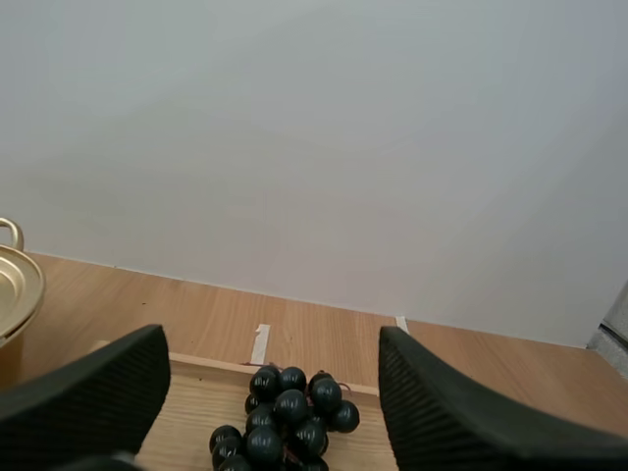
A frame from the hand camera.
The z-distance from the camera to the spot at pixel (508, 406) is 6.8 centimetres.
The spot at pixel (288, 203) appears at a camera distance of 41.5 centimetres.
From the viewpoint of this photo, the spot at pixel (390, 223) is 42.6 centimetres away.
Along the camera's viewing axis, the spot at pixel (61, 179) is 40.2 centimetres out.
